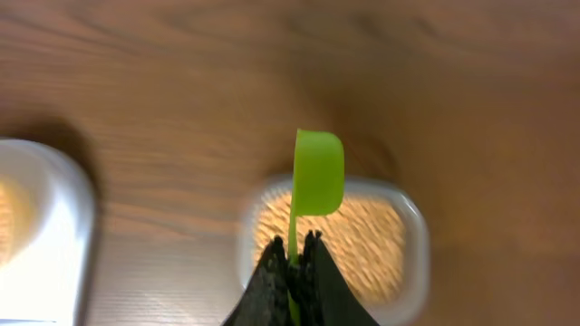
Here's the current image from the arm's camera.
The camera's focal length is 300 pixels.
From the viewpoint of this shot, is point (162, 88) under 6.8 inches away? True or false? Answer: False
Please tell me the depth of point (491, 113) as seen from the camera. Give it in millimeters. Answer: 367
